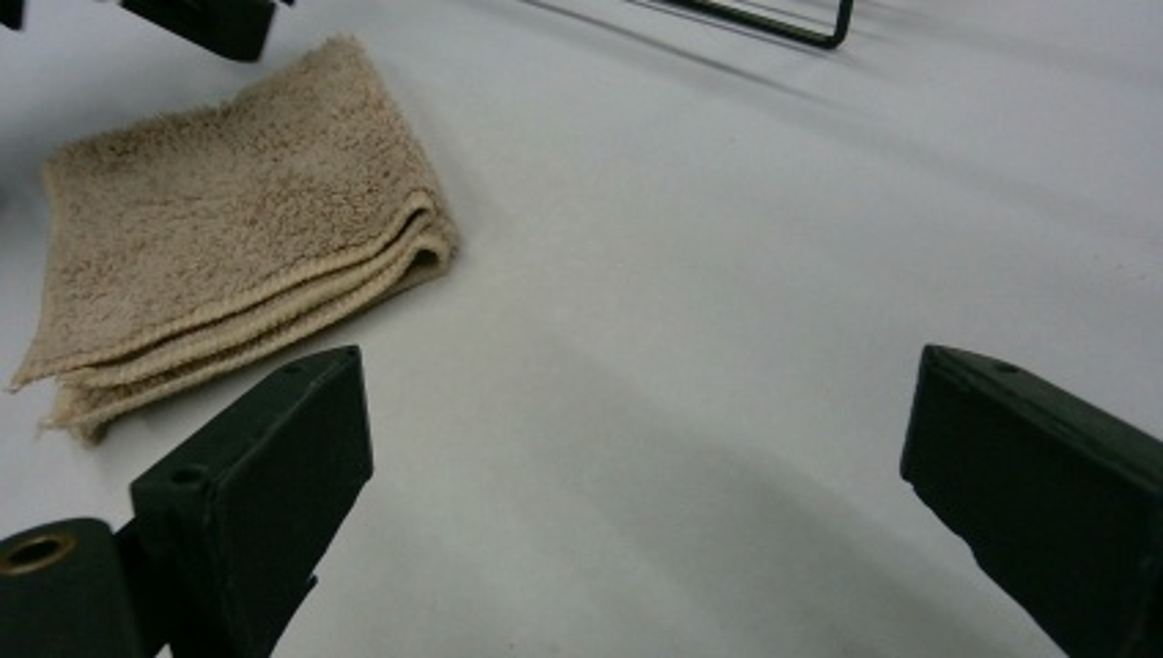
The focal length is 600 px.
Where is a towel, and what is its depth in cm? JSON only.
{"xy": [253, 217], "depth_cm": 19.1}
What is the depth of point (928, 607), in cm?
11.6
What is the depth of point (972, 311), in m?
0.148
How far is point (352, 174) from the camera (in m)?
0.198
